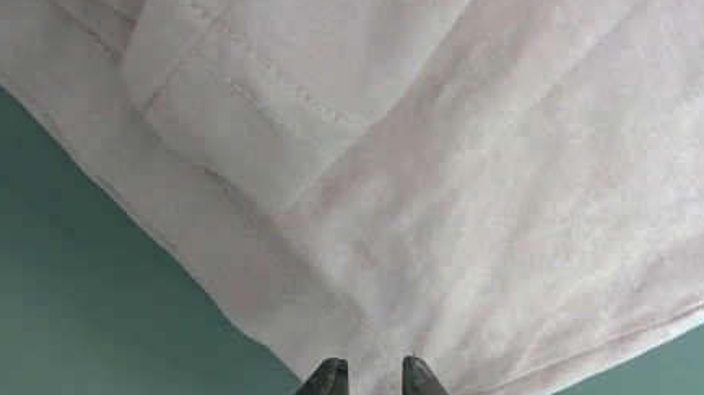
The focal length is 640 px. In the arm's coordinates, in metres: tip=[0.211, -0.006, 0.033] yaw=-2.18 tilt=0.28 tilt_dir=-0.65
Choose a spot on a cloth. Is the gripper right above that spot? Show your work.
Cloth: pixel (508, 142)
Where the gripper would land: (373, 317)
Gap right in the picture ≈ 0.031 m
Gap up in the picture ≈ 0.047 m
Picture right, in the arm's axes = (cos(yaw), sin(yaw)) = (cos(-2.18), sin(-2.18)) = (-0.572, -0.820)
Picture up, in the arm's axes = (-sin(yaw), cos(yaw)) = (0.820, -0.572)
Move = gap right × picture right + gap up × picture up = 0.031 × (-0.572, -0.820) + 0.047 × (0.820, -0.572) = (0.021, -0.052) m
Target = tip + move = (0.211, -0.006) + (0.021, -0.052) = (0.232, -0.058) m
Distance to move = √(0.021² + (-0.052)²) = 0.056 m
Lined up (within 0.02 m)? 0.056 ≥ 0.02, so no
